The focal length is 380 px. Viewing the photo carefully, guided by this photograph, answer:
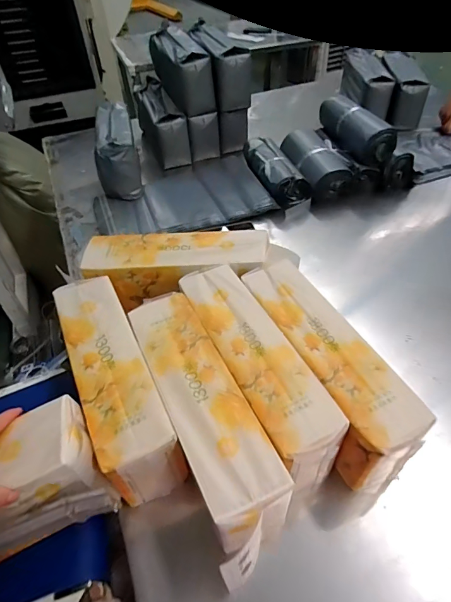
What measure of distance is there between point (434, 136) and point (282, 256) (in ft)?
2.715

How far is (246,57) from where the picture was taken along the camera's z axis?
0.959 metres

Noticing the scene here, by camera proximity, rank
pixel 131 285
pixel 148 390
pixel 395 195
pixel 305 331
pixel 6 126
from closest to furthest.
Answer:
pixel 148 390
pixel 305 331
pixel 131 285
pixel 395 195
pixel 6 126

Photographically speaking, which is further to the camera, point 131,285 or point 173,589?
point 131,285

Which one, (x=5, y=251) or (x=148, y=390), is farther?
(x=5, y=251)

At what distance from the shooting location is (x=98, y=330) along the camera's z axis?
20.64 inches

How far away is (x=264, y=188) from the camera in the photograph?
0.938 metres

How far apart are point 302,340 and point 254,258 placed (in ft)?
0.577

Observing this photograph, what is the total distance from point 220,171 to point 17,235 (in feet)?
3.383

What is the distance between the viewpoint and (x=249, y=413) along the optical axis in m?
0.436

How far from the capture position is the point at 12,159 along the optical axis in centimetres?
149.2

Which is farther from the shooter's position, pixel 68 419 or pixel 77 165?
pixel 77 165

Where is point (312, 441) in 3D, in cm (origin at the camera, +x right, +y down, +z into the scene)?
(9.4, 15.1, 41.1)

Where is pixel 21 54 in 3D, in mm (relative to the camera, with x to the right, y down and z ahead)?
(-1159, -1403, 2181)

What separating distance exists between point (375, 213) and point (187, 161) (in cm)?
54.2

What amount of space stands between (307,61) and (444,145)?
70.41 inches

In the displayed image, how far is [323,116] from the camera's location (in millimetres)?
1050

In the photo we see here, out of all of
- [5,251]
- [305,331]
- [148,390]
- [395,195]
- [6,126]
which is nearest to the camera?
[148,390]

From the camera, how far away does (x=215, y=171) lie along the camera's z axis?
1.055 m

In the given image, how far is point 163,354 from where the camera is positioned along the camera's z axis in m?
0.496

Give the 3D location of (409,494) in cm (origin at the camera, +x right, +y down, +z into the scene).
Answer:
(23.6, 24.9, 49.3)

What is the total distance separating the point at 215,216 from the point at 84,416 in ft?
1.931

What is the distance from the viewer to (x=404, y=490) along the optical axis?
0.493 m
